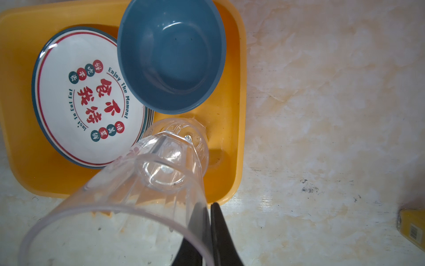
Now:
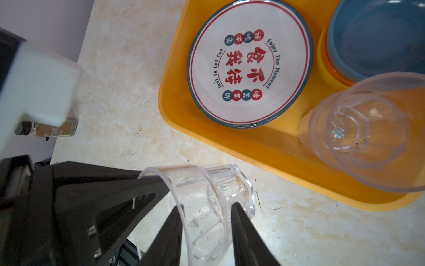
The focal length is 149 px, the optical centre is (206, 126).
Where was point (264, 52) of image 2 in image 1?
[110, 82]
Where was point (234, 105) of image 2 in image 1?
[104, 143]
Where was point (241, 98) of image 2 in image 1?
[108, 134]
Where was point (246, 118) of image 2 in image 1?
[115, 155]
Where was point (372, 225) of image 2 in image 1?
[248, 197]
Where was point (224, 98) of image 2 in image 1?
[93, 139]
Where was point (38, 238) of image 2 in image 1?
moved
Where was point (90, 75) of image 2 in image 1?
out of view
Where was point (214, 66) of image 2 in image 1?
[71, 108]
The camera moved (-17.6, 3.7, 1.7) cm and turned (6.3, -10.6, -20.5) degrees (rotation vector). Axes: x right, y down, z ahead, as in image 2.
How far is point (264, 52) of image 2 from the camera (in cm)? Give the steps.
Match in image 1: (110, 82)
Lens distortion: small, but non-square pixels can throw off triangulation
Depth by eye ≈ 24.9 cm
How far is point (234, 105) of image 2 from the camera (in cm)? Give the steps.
Match in image 1: (104, 143)
Lens distortion: small
Corrected for the turn = (104, 143) rotated by (-6.3, 10.6, 20.5) degrees = (137, 128)
Disparity in x = 137 - 234 = -97 px
Pixels from centre = 137 - 206 = -69 px
Depth = (focal length × move right - pixels from centre × move ahead) / disparity = (149 × (-17.6) - (-69) × 1.7) / (-97) = (-2622.4 - (-117.3)) / (-97) = -2505.1 / (-97) = 25.8 cm
